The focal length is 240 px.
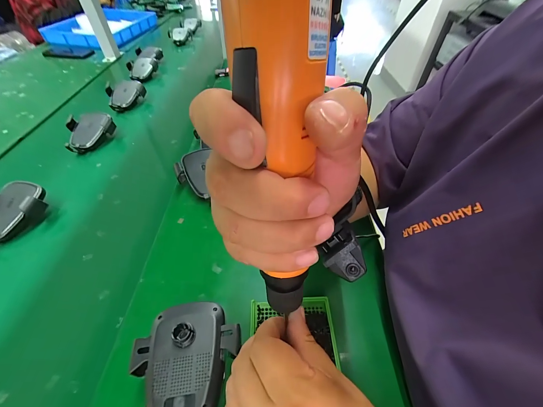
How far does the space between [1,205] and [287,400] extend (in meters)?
0.52

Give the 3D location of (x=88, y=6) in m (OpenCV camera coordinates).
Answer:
(-0.548, -0.590, 0.731)

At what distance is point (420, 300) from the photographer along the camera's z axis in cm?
22.6

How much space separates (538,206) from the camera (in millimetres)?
161

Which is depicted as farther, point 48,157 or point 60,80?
point 60,80

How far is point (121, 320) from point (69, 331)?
0.06 metres

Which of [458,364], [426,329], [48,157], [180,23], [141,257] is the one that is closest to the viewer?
[458,364]

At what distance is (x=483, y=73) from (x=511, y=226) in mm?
123

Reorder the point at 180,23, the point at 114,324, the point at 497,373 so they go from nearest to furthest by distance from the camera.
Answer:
the point at 497,373 → the point at 114,324 → the point at 180,23

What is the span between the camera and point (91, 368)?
0.890ft

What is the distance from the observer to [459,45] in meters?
1.77

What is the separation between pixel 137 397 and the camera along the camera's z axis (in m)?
0.25

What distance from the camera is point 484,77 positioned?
0.640 ft

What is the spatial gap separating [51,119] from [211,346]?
70.6cm

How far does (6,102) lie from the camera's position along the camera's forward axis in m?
0.64

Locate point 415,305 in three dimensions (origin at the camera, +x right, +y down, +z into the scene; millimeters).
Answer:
(136, 97, 230)

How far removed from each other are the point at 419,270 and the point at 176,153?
49.3 cm

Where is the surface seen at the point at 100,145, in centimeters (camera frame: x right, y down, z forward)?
(-38.0, -13.0, 54.3)

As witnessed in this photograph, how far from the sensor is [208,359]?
0.21 m

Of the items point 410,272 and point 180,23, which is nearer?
point 410,272

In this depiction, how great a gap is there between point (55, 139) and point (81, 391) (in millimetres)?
547

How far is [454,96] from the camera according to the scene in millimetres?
214
